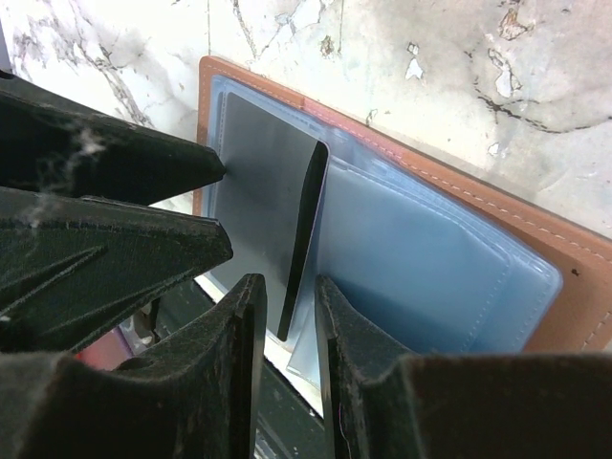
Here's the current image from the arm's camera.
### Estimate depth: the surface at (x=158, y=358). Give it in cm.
The camera is separated from the surface at (x=158, y=358) by 7.5 centimetres.

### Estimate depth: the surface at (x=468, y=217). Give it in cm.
The camera is separated from the surface at (x=468, y=217) by 10.0 centimetres.

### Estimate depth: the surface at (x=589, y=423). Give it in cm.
The camera is separated from the surface at (x=589, y=423) by 3.0 centimetres.

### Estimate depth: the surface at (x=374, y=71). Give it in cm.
The camera is separated from the surface at (x=374, y=71) by 11.2 centimetres.

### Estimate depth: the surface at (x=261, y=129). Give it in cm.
The camera is separated from the surface at (x=261, y=129) by 14.7 centimetres.

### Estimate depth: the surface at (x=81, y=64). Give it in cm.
The camera is separated from the surface at (x=81, y=64) by 28.0 centimetres.

